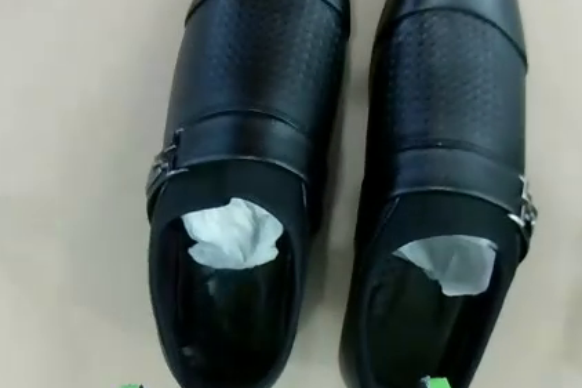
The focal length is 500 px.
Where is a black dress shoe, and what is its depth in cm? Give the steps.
Location: (258, 73)
Endpoints: (165, 147), (324, 172)
Span in the image = √((324 - 165)² + (172 - 147)²) = 161 px
Real span ≈ 7.2 cm
Depth = focal length · real span / span in the image = 500 · 7.2 / 161 = 22.4 cm
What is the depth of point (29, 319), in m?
0.321
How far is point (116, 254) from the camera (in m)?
0.304
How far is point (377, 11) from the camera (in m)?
0.256
